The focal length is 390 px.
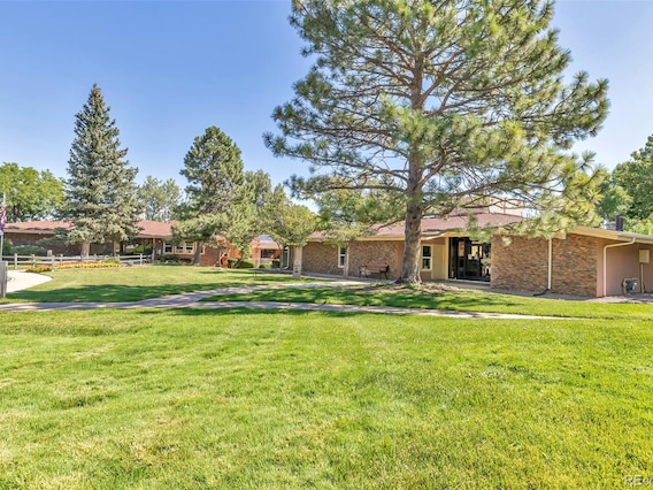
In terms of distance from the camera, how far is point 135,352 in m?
5.56

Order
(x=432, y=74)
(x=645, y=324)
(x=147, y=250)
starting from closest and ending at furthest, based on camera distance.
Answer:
(x=645, y=324)
(x=432, y=74)
(x=147, y=250)

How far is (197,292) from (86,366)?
784 cm

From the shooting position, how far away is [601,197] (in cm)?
1091

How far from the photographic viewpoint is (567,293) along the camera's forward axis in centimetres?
1421

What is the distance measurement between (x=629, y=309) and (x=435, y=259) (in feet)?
33.7

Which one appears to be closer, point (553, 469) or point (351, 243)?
point (553, 469)

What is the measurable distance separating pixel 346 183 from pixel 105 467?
1125 cm

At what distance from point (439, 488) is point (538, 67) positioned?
38.7 feet

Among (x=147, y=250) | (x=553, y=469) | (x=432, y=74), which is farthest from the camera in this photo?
(x=147, y=250)

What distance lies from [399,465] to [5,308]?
10.4 meters

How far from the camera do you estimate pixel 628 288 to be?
15.6 meters

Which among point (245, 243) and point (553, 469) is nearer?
point (553, 469)

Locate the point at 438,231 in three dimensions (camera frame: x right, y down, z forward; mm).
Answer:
(5187, -611, 17798)

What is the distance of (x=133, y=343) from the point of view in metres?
6.05

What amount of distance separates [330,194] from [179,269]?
15644mm

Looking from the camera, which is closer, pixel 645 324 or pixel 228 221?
pixel 645 324

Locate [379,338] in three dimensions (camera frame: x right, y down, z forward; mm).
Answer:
(830, 1454, 5983)

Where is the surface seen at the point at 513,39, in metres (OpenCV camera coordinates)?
(4.97, -5.46, 10.21)

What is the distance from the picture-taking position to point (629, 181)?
72.3 ft

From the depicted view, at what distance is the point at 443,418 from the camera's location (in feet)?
10.4

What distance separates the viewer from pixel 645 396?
3.43 metres

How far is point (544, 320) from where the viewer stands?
749 cm
